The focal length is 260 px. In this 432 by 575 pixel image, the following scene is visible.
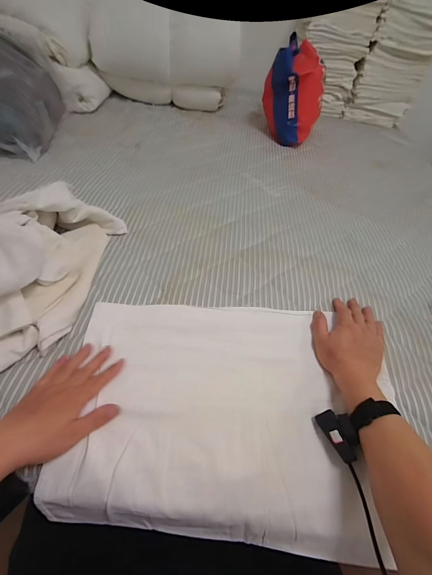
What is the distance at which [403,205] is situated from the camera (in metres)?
0.850

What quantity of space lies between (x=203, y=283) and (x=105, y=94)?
3.488 ft

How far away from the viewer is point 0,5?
0.877 metres

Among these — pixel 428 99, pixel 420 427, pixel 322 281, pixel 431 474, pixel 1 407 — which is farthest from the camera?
pixel 428 99

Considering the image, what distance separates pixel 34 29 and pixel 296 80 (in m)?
0.929

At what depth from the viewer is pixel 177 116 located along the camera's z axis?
1143mm

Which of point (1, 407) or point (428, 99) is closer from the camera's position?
point (1, 407)

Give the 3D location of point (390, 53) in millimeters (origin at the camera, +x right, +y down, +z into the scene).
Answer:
(765, -1029, 1128)

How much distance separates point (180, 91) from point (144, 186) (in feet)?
1.958

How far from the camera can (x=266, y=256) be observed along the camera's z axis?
63.4cm

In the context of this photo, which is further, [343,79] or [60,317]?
[343,79]

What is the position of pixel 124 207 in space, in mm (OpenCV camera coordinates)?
(-260, -227, 729)

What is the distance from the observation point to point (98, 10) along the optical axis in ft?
2.968

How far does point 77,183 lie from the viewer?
0.769 m

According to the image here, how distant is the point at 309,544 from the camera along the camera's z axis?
34.7 centimetres

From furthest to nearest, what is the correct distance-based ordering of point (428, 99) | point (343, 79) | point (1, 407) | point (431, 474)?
point (428, 99) > point (343, 79) > point (1, 407) > point (431, 474)

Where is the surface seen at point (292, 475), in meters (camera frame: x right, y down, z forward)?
(0.110, 0.272, 0.372)

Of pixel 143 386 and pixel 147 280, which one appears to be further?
pixel 147 280

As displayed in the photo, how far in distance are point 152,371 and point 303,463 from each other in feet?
0.893

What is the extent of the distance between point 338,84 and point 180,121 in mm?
807

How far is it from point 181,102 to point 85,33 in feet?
1.314

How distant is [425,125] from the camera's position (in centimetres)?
142.5

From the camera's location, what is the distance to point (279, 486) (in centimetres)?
36.3
